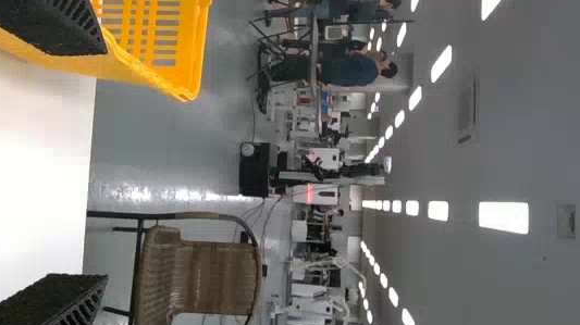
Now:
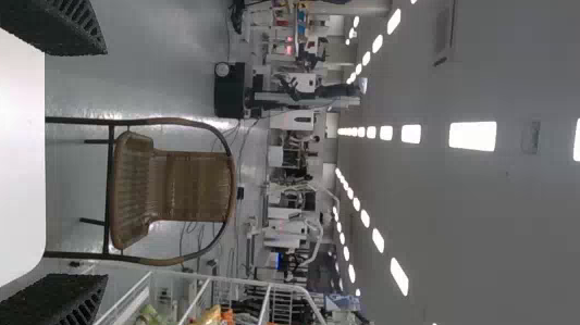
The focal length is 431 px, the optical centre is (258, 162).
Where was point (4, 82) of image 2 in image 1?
[51, 222]
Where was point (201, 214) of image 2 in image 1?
[226, 307]
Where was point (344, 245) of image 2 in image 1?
[372, 324]
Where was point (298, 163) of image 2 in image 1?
[322, 237]
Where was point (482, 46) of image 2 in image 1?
[506, 126]
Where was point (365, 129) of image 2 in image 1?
[390, 203]
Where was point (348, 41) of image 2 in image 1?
[370, 115]
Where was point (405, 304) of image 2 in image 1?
out of view
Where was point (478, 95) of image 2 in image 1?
[506, 174]
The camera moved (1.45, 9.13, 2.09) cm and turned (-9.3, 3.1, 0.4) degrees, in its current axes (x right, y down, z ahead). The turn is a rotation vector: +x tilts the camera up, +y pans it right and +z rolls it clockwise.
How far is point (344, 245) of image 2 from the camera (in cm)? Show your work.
Match in image 1: (372, 324)
Lens distortion: small
Without the rotation = (372, 324) rotated by (9.3, -3.1, -0.4) degrees = (344, 246)
Parallax in y = 246 - 245 = 1 px, too small to triangulate
Depth by eye: about 949.6 cm
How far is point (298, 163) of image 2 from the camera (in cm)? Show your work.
Match in image 1: (322, 237)
Lens distortion: small
Without the rotation = (322, 237) rotated by (9.3, -3.1, -0.4) degrees = (298, 166)
Parallax in y = 166 - 163 = 3 px, too small to triangulate
Depth by eye: about 868.7 cm
